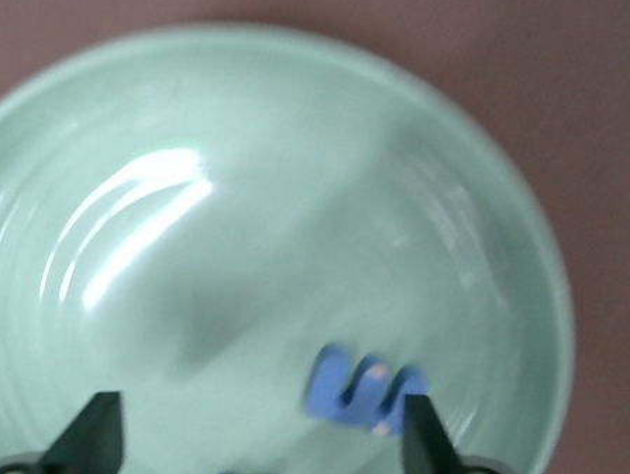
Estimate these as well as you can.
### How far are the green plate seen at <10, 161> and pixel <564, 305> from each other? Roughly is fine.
Roughly 0.16 meters

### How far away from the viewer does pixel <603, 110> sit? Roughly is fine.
Roughly 0.17 meters

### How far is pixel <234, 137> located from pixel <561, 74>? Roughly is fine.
Roughly 0.10 meters

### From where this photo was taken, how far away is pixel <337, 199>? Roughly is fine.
Roughly 0.17 meters

